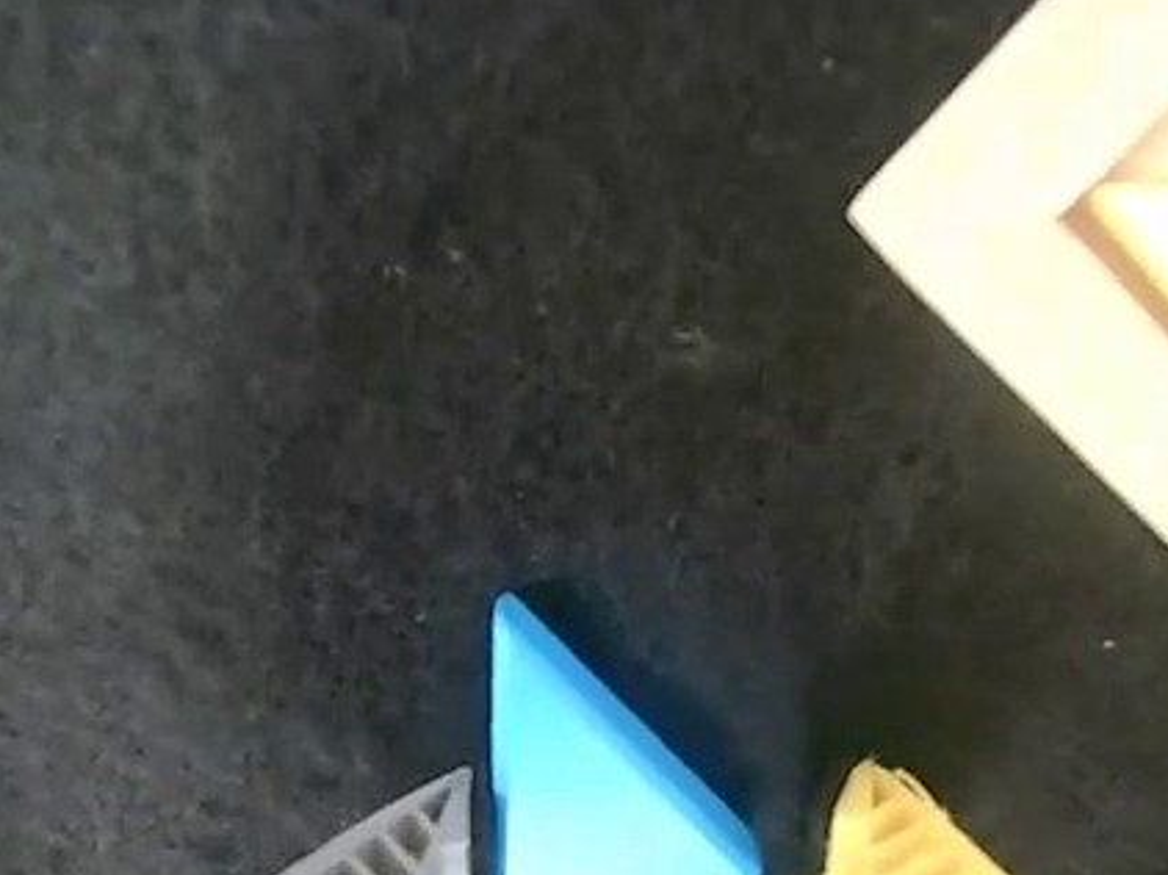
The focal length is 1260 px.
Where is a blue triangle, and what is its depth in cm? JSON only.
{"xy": [585, 843], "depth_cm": 11.5}
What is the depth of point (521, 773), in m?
0.113
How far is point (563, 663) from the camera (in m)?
0.110
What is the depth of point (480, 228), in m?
0.097
